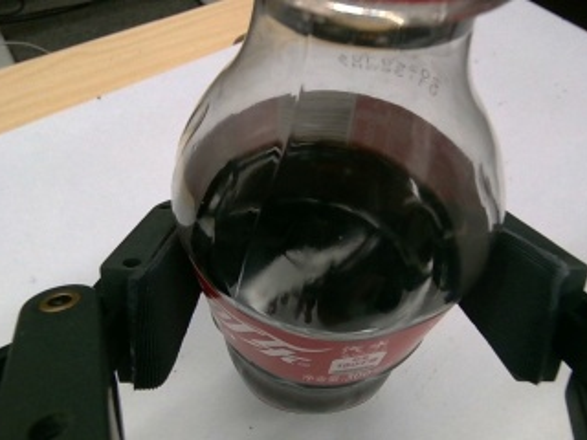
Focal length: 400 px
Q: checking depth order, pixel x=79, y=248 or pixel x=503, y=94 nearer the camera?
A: pixel x=79, y=248
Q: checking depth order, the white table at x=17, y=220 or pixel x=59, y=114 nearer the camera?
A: white table at x=17, y=220
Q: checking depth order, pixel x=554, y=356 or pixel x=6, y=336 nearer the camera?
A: pixel x=554, y=356
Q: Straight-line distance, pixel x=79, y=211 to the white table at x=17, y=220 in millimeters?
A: 31
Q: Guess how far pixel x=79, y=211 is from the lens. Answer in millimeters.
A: 213
